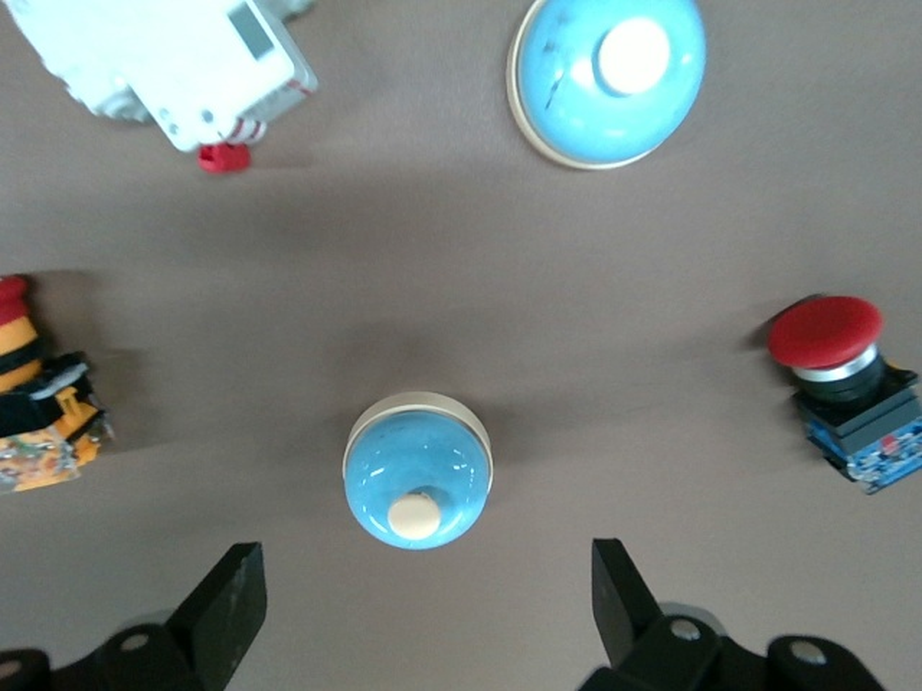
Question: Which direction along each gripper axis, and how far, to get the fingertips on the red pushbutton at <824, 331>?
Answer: 14.7cm to the right; 6.0cm up; 5.0cm forward.

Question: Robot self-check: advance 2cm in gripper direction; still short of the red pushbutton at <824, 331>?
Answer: yes

